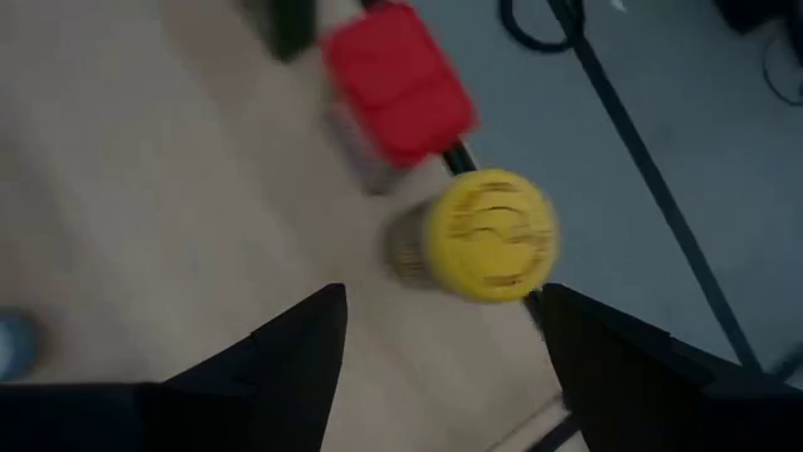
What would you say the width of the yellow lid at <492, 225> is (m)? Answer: 0.047
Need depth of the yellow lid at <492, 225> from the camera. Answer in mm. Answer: 142
